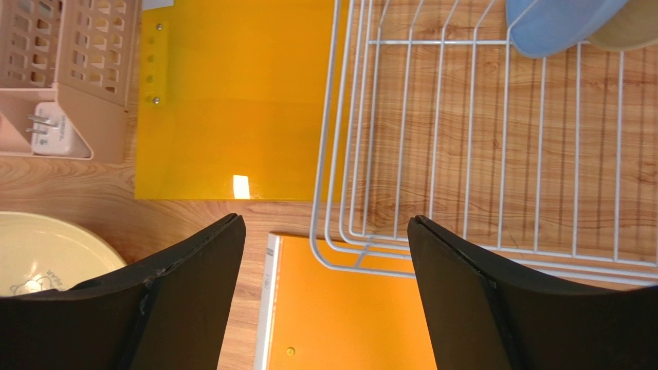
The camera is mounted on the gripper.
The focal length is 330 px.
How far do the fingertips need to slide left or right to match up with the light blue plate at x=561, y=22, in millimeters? 167 millimeters right, approximately.
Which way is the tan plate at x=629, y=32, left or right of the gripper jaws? Confirmed: right.
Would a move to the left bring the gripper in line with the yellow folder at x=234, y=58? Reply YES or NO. YES
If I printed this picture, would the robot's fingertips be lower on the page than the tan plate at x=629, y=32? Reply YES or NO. YES.
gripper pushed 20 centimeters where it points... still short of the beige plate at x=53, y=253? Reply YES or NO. NO
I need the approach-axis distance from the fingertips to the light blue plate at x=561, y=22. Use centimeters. Looks like 15.4 centimeters.
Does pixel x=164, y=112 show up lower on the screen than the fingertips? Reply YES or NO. NO.
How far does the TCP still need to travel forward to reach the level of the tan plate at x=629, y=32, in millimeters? Roughly 159 millimeters.
